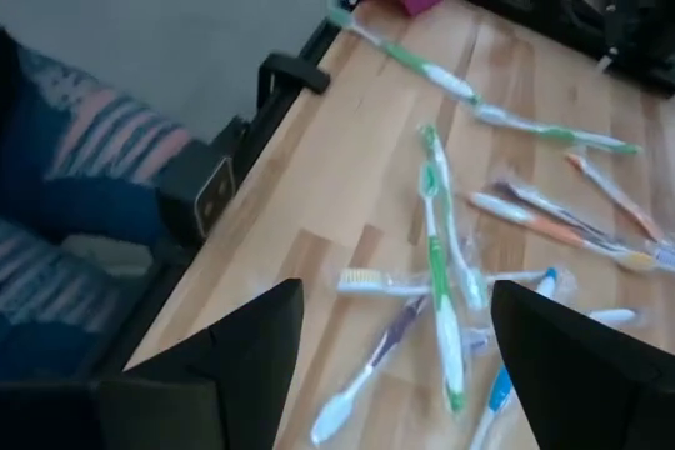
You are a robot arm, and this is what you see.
(1) How far vertically does the green-accented toothbrush at x=448, y=329 sit from the gripper's forward line, in the gripper's own frame?
Solution: 9.7cm down
(2) Left or right: which way must the jaws travel to line up with the green-accented toothbrush at x=448, y=329?
Solution: right
(3) How far does the arm still need to advance before the fingertips are even with the green-accented toothbrush at x=448, y=329?
Solution: approx. 12.4cm
